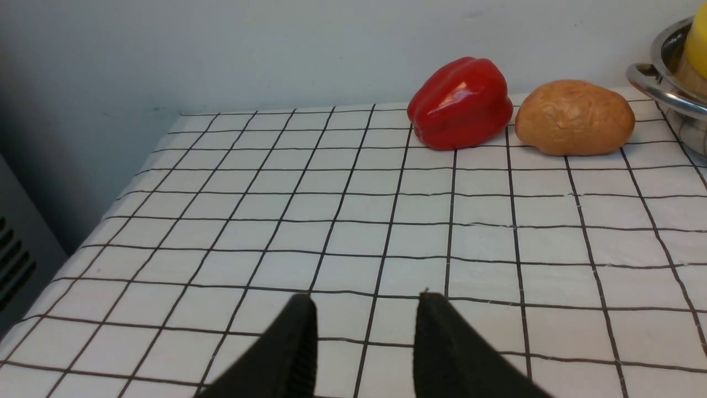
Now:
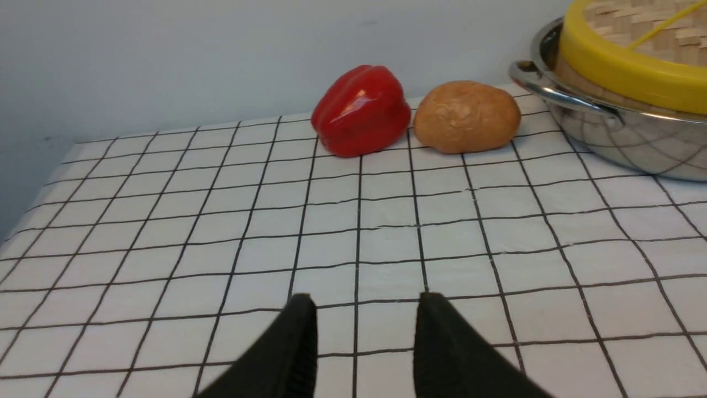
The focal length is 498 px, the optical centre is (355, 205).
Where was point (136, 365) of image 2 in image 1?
[231, 329]
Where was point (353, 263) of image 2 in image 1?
[444, 257]
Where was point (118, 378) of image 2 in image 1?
[215, 339]
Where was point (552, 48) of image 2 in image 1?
[675, 52]
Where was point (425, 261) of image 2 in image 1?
[521, 264]
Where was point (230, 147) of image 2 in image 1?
[324, 131]
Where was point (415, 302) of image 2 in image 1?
[509, 304]
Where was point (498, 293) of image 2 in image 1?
[600, 307]
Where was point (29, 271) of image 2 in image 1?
[138, 229]
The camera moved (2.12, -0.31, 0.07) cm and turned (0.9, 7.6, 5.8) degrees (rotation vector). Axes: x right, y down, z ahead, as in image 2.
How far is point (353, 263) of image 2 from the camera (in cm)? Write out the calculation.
Match in image 1: (444, 257)
Lens distortion: small
Without the rotation = (444, 257) rotated by (-0.9, -7.6, -5.8) degrees = (382, 258)
Disparity in x = 382 − 353 = 29 px
Pixels from centre = 382 − 355 = 27 px
Depth = (focal length × move right − pixels from centre × move ahead) / disparity = (498 × 2.12 − 27 × 0.07) / 29 = (1055.76 − 1.89) / 29 = 1053.87 / 29 = 36.3 cm
